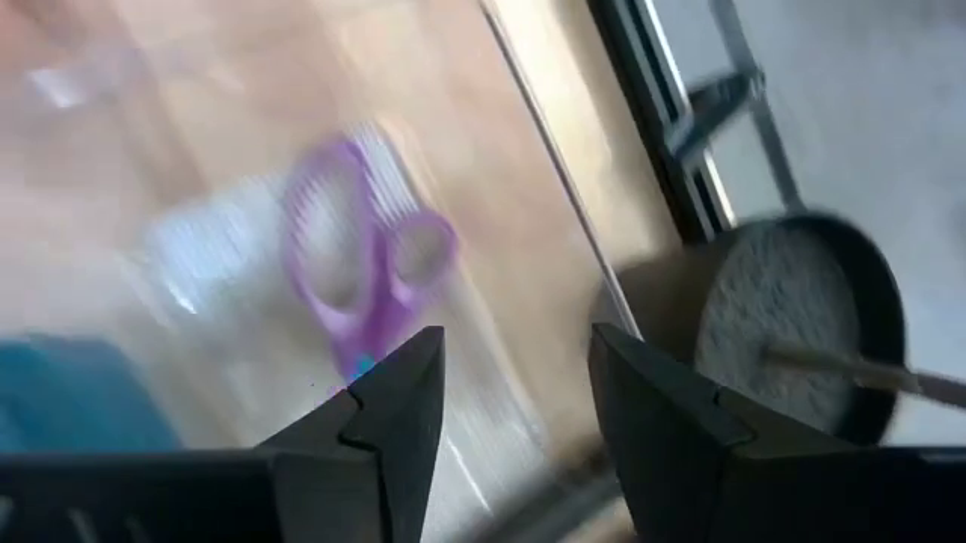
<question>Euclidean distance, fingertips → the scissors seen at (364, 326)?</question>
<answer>Right now, the scissors seen at (364, 326) is 13.0cm from the gripper tips.</answer>
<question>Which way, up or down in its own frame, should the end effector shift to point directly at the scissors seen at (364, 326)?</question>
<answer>To aim directly at the scissors seen at (364, 326), the end effector must shift, in its own frame, down.</answer>
